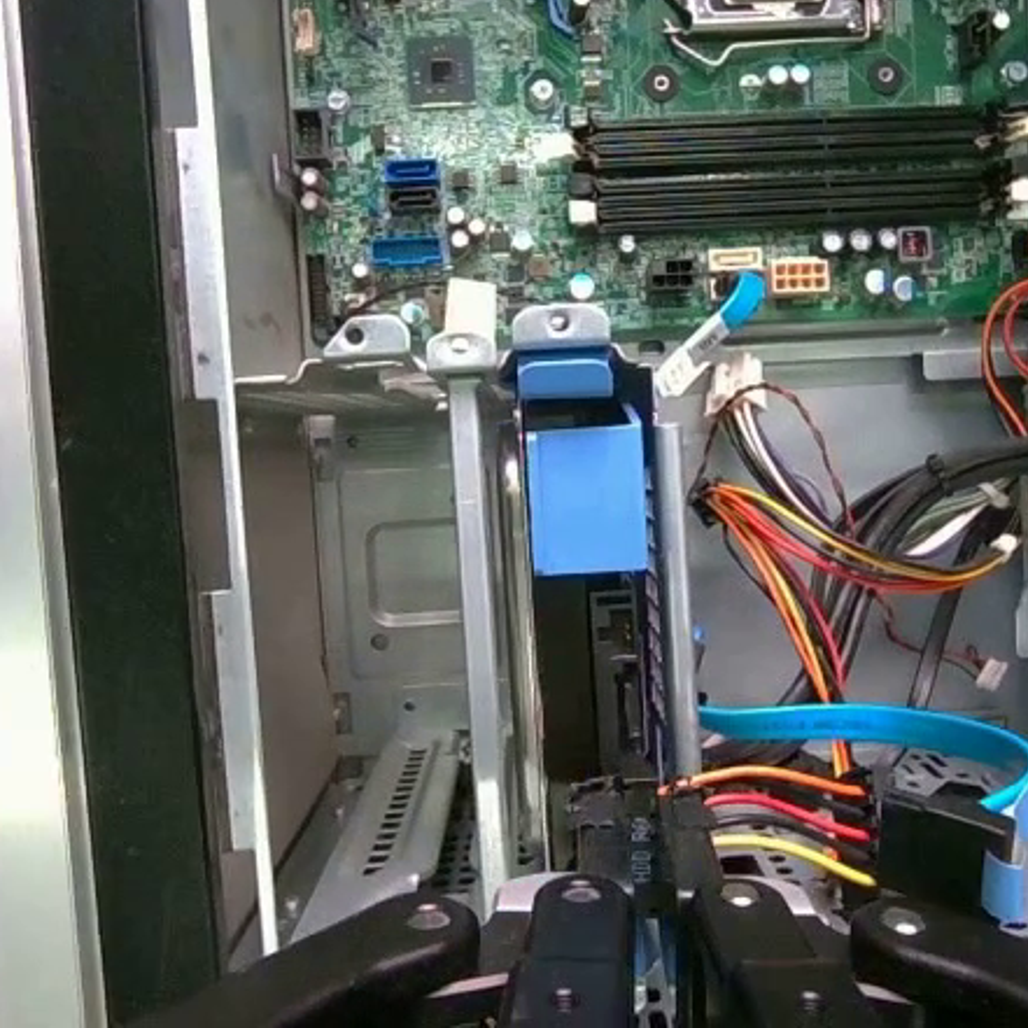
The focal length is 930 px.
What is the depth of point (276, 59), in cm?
29.2
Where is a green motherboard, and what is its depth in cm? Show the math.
Pixel: (520, 120)
Opposite edges: (294, 123), (1019, 123)
Apparent span = 1019 - 294 = 725 px
Real span: about 23.4 cm
Distance = focal length * real span / apparent span = 930 * 23.4 / 725 = 30.0 cm
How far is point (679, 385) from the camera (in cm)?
25.8
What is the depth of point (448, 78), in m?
0.301
